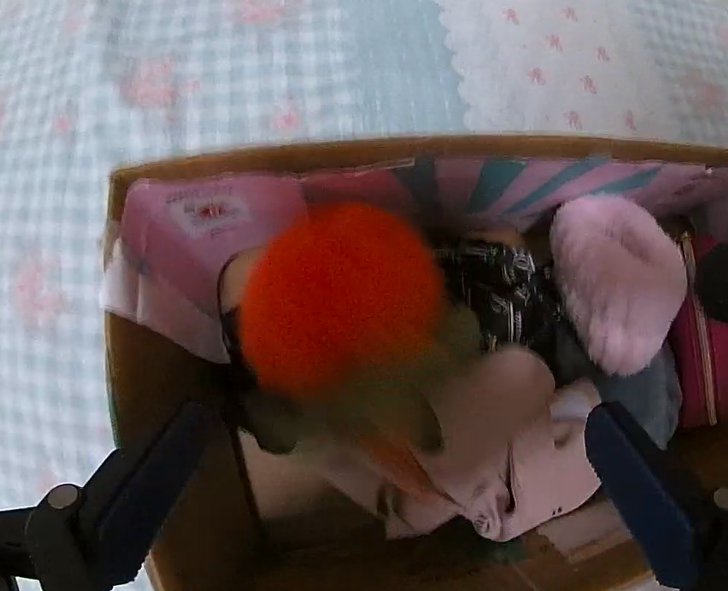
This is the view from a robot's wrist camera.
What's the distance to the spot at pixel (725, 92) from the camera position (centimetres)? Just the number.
26.0
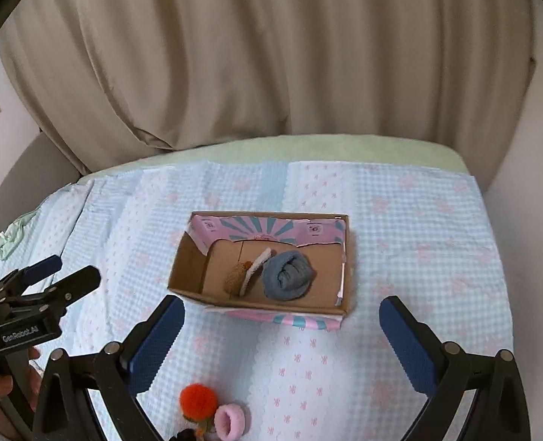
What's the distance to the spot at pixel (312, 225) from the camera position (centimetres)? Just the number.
38.4
